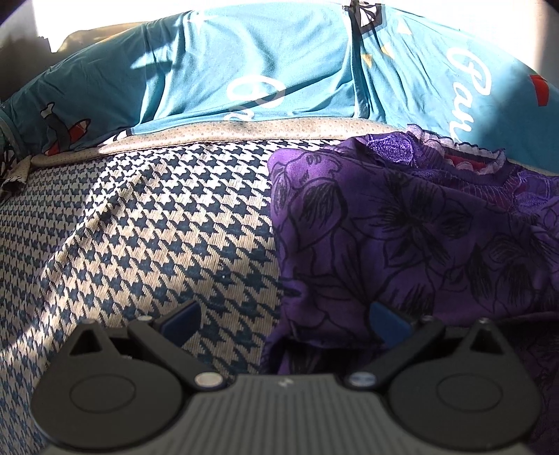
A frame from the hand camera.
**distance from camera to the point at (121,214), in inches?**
9.2

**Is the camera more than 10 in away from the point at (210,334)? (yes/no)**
No

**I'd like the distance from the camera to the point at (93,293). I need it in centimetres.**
18.4

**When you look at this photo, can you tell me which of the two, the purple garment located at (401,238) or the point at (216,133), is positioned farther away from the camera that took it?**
point at (216,133)

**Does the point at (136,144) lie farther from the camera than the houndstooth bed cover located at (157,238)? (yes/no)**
Yes

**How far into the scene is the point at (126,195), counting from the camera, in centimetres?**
24.3

